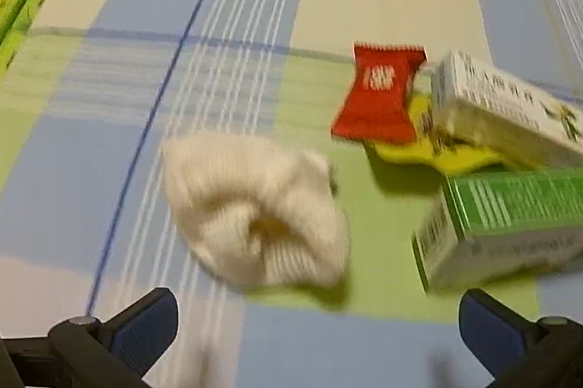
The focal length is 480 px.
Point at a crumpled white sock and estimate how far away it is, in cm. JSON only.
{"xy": [255, 206], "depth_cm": 18.5}
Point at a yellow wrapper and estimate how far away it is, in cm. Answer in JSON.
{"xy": [420, 148], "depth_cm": 24.5}
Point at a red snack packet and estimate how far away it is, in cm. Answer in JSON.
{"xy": [381, 92], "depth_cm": 27.1}
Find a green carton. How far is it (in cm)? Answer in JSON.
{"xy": [527, 225], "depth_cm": 18.8}
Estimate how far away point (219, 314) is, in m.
0.21
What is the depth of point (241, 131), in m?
0.27
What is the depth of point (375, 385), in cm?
19.8
